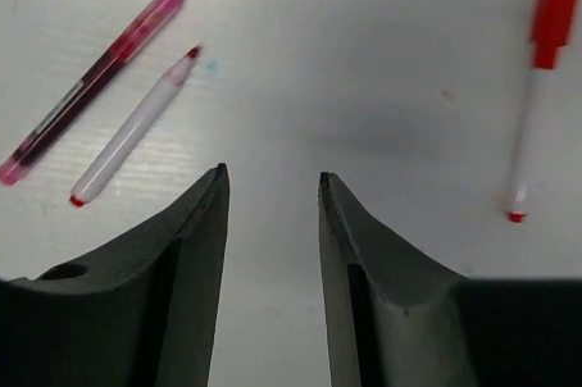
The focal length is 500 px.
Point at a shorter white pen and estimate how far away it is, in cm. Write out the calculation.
Position in the image: (133, 127)
Endpoints: (75, 204), (200, 46)
Size in the image = √((200 - 75)² + (204 - 46)²) = 201 px
Physical size ≈ 9.3 cm
Depth = focal length · physical size / size in the image = 500 · 9.3 / 201 = 23.1 cm
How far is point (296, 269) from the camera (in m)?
0.240
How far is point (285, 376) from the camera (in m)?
0.254
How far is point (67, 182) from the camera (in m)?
0.226
